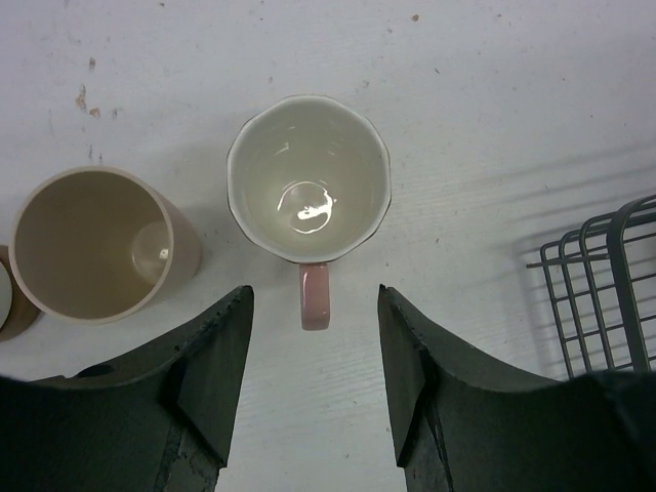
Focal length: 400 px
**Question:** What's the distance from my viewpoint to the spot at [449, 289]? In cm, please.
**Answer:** 31.1cm

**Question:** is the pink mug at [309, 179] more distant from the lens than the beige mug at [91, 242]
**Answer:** Yes

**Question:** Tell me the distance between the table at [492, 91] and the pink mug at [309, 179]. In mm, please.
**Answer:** 167mm

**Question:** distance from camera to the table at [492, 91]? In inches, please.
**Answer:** 12.7in

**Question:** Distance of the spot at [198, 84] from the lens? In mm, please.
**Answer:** 304mm

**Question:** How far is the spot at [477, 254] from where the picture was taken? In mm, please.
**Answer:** 314mm

